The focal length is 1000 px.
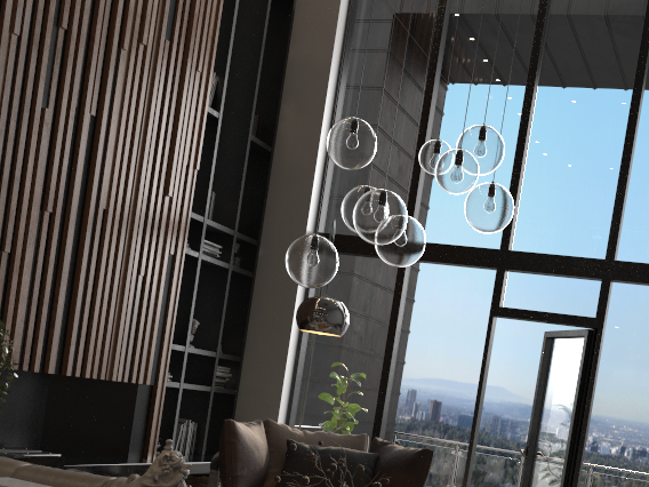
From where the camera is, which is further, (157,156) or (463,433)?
(463,433)

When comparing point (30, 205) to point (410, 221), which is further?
point (30, 205)

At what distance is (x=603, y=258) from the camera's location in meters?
8.08

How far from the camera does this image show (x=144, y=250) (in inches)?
278

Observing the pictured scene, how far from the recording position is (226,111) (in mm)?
8780

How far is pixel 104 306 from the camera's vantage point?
21.8ft

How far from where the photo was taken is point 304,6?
924 centimetres

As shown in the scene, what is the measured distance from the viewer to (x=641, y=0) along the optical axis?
8.38 m

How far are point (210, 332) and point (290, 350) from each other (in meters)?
0.74

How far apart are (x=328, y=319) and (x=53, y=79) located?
6.92 ft

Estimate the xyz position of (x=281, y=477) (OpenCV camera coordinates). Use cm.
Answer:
(-30, 157, 664)

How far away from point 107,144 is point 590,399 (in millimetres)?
4089

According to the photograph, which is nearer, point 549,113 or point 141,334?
point 141,334

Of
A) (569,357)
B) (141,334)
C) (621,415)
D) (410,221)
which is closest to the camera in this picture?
(410,221)

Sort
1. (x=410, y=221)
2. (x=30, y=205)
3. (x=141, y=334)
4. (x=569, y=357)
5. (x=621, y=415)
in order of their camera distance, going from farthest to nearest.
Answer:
(x=569, y=357) > (x=621, y=415) > (x=141, y=334) > (x=30, y=205) > (x=410, y=221)

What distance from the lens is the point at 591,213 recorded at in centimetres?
819

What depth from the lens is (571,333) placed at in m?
8.25

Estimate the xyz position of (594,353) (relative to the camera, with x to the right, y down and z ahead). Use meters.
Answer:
(2.14, 0.86, 7.85)

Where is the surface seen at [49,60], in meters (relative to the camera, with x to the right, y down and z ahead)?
(-1.57, -1.02, 6.11)

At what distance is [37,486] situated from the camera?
104 inches

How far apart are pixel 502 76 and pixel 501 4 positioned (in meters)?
0.60

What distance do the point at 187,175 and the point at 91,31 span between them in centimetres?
138

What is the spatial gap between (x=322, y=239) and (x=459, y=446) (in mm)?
4256
